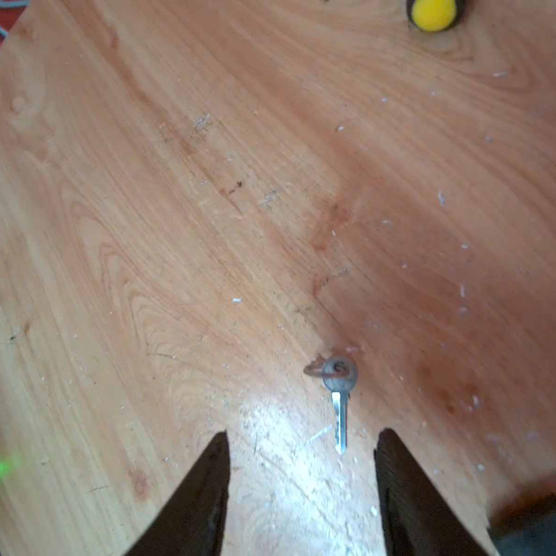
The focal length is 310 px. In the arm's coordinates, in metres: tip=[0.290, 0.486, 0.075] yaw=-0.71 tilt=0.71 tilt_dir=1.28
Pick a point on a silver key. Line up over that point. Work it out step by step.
Silver key: pixel (338, 371)
Spot straight below the gripper: (340, 404)
Gap right in the image ≈ -0.001 m
Gap up in the image ≈ 0.014 m
Image right, in the arm's axes = (cos(yaw), sin(yaw)) = (cos(-0.71), sin(-0.71)) = (0.758, -0.652)
Image up, in the arm's axes = (-sin(yaw), cos(yaw)) = (0.652, 0.758)
Move = gap right × image right + gap up × image up = -0.001 × (0.758, -0.652) + 0.014 × (0.652, 0.758) = (0.008, 0.011) m
Target = tip + move = (0.290, 0.486) + (0.008, 0.011) = (0.298, 0.497) m
Length of the move = √(0.008² + 0.011²) = 0.014 m
Lined up before the move (within 0.02 m)? 0.014 < 0.02, so yes
